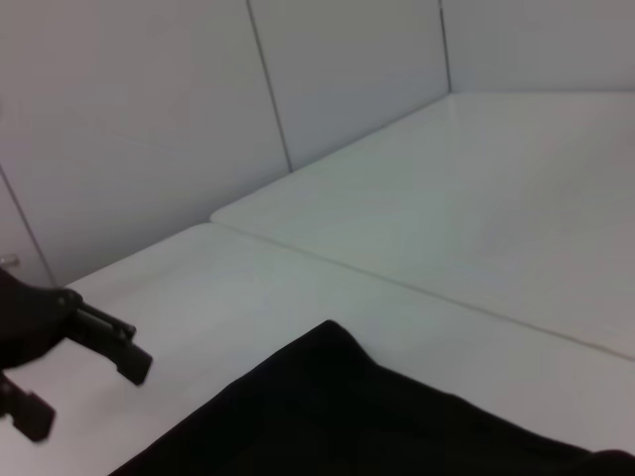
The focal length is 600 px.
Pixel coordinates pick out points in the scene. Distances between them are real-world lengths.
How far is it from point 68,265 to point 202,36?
1.220 feet

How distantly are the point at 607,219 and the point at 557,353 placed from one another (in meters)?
0.22

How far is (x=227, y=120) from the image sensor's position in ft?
2.99

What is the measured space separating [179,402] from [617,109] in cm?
75.1

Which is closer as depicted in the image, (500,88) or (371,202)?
(371,202)

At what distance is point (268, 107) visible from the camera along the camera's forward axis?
3.104 feet

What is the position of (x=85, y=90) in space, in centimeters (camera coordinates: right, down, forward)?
(-30.9, -19.5, 79.1)

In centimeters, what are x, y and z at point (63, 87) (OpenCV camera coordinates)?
(-33.1, -19.5, 77.5)

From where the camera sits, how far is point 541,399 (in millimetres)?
405

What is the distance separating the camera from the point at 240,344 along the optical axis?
0.55m

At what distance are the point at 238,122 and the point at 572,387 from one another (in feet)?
2.15

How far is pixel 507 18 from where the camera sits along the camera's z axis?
3.366 ft

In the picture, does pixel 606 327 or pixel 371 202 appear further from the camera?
pixel 371 202

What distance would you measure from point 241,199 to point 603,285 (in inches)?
21.79

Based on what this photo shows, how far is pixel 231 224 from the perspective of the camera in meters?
0.83

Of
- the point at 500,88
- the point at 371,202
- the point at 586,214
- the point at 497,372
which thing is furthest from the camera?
the point at 500,88

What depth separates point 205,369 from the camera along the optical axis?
52.8 centimetres

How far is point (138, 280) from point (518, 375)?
1.575ft

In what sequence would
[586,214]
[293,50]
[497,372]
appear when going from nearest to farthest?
[497,372] → [586,214] → [293,50]

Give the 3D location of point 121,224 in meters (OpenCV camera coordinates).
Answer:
(-0.287, -0.022, 0.859)

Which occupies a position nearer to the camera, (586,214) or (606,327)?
(606,327)

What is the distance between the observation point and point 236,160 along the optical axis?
0.93m

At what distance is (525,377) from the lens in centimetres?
42.8
